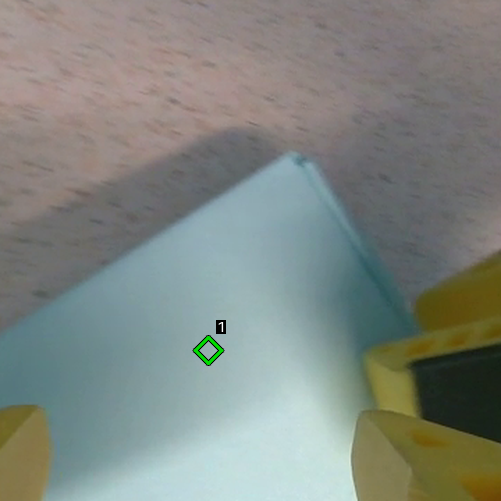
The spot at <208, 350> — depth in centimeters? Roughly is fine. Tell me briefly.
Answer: It's roughly 16 centimetres from the lens.
